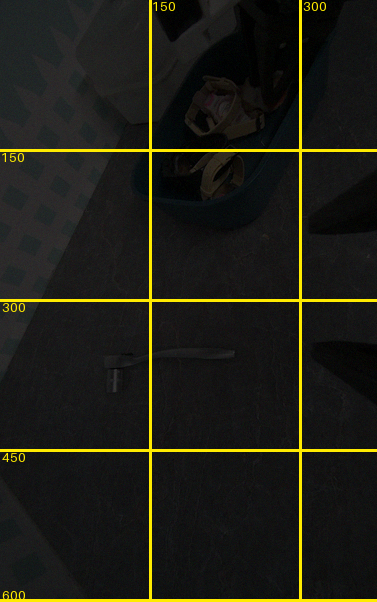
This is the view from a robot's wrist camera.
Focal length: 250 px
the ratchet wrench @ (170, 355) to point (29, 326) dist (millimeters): 289
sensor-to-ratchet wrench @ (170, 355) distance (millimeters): 258
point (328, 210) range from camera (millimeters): 81
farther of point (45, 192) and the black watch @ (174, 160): point (45, 192)
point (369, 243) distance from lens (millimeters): 220
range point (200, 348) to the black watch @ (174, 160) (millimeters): 234
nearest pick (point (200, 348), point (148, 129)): point (200, 348)
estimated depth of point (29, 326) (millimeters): 421
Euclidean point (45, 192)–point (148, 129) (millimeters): 209
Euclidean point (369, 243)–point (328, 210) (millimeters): 177
